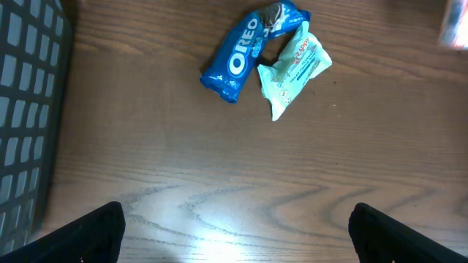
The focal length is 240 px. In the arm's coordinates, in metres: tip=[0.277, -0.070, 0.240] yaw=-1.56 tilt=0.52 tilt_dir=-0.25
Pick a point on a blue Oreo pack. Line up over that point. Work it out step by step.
Blue Oreo pack: pixel (276, 19)
Where the gripper would land: (208, 161)
Error right in the image ≈ 0.085 m
Error up in the image ≈ 0.194 m
Image right, in the arm's axes = (cos(yaw), sin(yaw)) = (cos(-1.56), sin(-1.56)) = (0.011, -1.000)
Image up, in the arm's axes = (-sin(yaw), cos(yaw)) = (1.000, 0.011)
Move = error right × image right + error up × image up = 0.085 × (0.011, -1.000) + 0.194 × (1.000, 0.011) = (0.195, -0.083) m
Goal = tip + move = (0.277, -0.070) + (0.195, -0.083) = (0.472, -0.153) m
Distance to move = √(0.195² + (-0.083)²) = 0.212 m
Lined up to begin with (within 0.02 m)? 0.212 ≥ 0.02, so no
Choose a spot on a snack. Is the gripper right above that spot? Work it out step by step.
Snack: pixel (304, 59)
Where the gripper would land: (208, 161)
Error right in the image ≈ 0.124 m
Error up in the image ≈ 0.142 m
Image right, in the arm's axes = (cos(yaw), sin(yaw)) = (cos(-1.56), sin(-1.56)) = (0.011, -1.000)
Image up, in the arm's axes = (-sin(yaw), cos(yaw)) = (1.000, 0.011)
Move = error right × image right + error up × image up = 0.124 × (0.011, -1.000) + 0.142 × (1.000, 0.011) = (0.143, -0.122) m
Goal = tip + move = (0.277, -0.070) + (0.143, -0.122) = (0.420, -0.192) m
Distance to move = √(0.143² + (-0.122)²) = 0.188 m
Lined up (within 0.02 m)? 0.188 ≥ 0.02, so no
